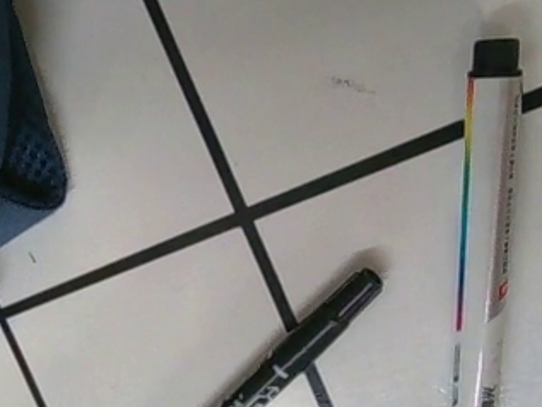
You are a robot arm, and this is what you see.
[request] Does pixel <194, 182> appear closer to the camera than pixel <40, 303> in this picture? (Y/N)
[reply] Y.
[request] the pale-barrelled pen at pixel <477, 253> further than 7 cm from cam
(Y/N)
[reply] Y.
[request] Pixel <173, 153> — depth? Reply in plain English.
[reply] Its depth is about 18.4 cm.
